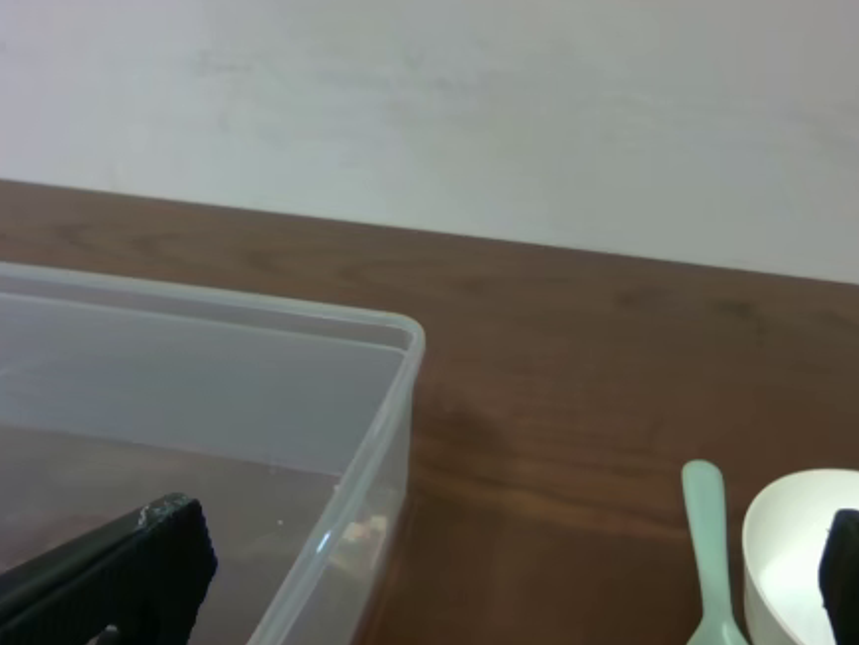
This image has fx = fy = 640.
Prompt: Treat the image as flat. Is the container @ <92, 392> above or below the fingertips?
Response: above

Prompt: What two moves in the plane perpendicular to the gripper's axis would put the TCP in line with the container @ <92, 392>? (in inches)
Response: left: 8.7 / down: 4.1

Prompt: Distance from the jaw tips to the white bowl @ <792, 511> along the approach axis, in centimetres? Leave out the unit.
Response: 15.5

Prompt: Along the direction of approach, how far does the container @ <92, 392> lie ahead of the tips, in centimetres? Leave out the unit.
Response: 21.9

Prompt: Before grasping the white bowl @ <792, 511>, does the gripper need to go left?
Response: no

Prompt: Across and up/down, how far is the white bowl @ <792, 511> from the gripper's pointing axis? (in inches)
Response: right: 5.0 / down: 4.9

